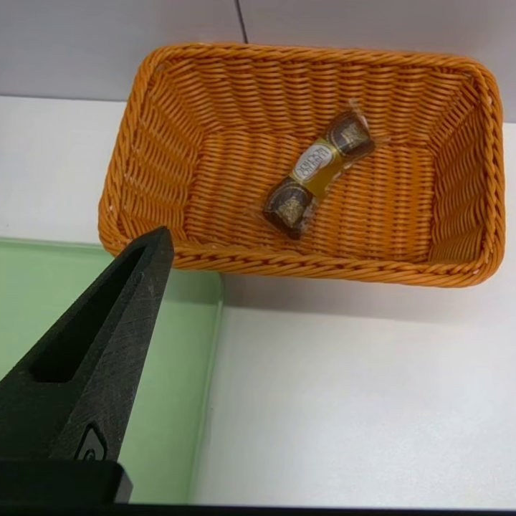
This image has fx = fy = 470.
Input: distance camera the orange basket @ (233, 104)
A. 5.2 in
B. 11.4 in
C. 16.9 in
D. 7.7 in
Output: C
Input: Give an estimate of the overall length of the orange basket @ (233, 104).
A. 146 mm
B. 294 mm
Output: B
